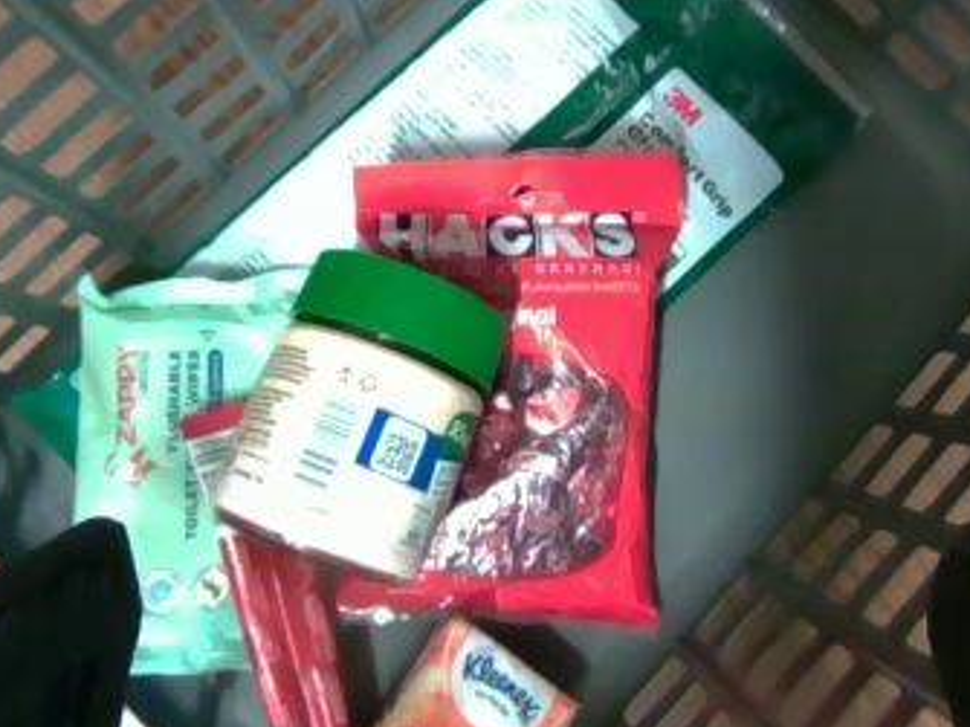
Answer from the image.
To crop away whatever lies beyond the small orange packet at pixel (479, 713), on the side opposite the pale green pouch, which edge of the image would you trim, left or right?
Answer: right
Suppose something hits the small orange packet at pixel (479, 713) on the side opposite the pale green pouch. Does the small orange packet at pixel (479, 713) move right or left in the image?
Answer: left
